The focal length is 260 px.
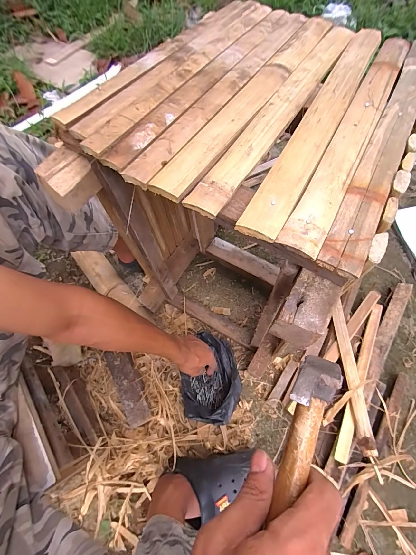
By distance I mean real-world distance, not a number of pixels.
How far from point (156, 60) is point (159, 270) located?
0.36 m

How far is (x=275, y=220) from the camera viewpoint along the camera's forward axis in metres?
0.22

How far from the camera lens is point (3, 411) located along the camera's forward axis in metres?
0.43

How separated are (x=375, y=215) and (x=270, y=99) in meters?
0.18

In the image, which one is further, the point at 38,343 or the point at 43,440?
the point at 38,343

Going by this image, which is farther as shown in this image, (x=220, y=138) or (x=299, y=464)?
(x=220, y=138)

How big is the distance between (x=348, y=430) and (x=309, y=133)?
1.845 ft

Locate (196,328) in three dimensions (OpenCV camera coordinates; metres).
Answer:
(-0.029, 0.142, 0.710)

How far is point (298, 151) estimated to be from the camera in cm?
25.7

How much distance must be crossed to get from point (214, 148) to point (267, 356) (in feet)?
1.53

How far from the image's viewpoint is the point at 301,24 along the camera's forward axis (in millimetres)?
387

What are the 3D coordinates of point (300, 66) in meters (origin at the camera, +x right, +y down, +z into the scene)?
(0.118, -0.266, 0.330)

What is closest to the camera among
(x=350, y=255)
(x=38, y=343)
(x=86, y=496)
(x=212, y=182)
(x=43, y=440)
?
(x=350, y=255)

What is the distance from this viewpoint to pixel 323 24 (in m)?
0.38

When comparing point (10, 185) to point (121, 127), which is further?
point (10, 185)

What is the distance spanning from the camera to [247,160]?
0.25 meters

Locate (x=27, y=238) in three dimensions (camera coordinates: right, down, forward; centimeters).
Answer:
(-26.8, -5.7, 39.9)

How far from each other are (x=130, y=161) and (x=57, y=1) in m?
1.87

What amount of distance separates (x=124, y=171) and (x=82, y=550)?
0.41 meters

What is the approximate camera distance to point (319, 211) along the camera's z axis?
0.22 m

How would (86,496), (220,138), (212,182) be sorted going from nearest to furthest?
(212,182)
(220,138)
(86,496)

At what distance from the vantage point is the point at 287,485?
15.5cm

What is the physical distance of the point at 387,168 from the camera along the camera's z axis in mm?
244
